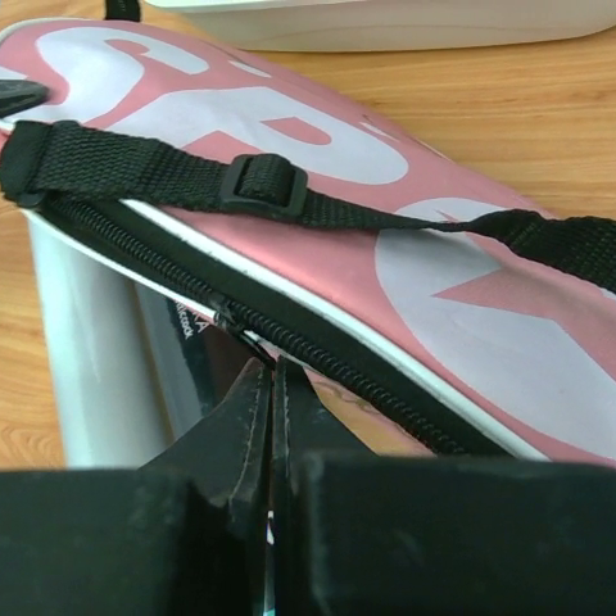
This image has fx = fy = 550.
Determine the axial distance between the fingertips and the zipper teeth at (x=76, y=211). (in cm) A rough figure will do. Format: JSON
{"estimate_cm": 3}
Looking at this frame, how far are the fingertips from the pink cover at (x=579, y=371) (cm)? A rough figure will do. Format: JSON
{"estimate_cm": 8}
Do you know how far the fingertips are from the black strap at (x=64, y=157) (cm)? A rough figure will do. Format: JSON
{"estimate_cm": 7}
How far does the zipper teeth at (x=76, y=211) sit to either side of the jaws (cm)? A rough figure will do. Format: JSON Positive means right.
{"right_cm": -5}
